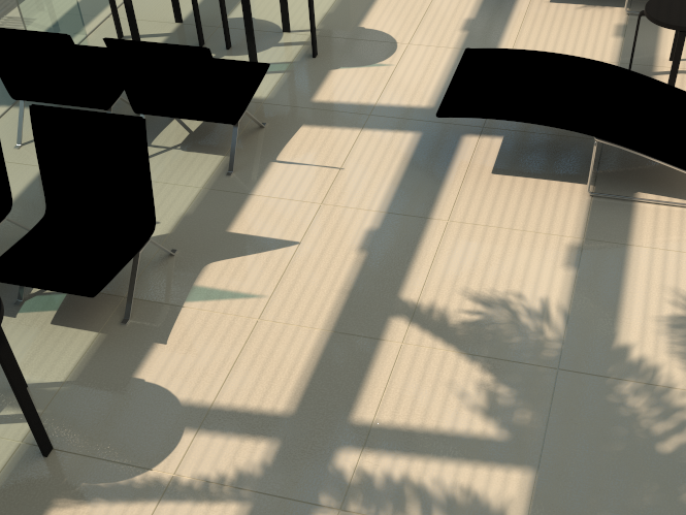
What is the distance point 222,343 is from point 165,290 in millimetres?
597

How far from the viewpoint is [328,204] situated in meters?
5.84

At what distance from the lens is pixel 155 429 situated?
437 cm

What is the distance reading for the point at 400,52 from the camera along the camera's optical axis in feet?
24.4

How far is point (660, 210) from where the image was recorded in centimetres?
560

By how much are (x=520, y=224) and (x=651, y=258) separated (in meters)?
0.80

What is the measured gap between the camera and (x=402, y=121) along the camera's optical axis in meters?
6.60

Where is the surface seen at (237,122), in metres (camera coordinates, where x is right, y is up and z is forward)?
(-0.69, 0.87, 6.16)

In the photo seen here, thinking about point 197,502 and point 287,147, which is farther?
point 287,147

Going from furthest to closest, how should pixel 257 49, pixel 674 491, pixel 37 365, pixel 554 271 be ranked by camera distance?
pixel 257 49 → pixel 554 271 → pixel 37 365 → pixel 674 491

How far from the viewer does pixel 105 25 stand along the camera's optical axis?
26.7ft

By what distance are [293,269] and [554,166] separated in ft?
6.35

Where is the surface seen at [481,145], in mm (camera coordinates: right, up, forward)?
(939, 748, 6297)

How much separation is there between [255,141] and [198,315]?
183 cm

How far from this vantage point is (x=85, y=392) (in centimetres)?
461

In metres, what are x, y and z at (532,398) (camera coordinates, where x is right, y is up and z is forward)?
(0.94, -0.70, 4.41)

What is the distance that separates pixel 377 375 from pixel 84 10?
479 centimetres

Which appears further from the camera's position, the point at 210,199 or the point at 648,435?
the point at 210,199

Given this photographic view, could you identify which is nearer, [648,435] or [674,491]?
[674,491]

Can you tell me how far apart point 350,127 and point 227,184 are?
3.41 ft

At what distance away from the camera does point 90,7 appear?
26.1 feet

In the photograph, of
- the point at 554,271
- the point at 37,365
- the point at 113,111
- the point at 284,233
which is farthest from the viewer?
the point at 113,111

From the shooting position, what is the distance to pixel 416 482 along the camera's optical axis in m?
4.03
